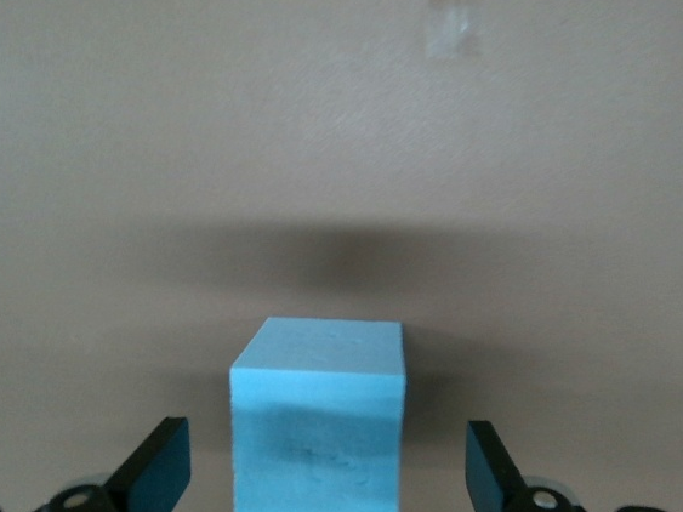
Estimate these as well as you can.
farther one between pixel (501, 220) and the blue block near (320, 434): Pixel (501, 220).
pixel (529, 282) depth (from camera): 20.3 centimetres.
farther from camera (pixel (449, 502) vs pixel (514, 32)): Pixel (449, 502).
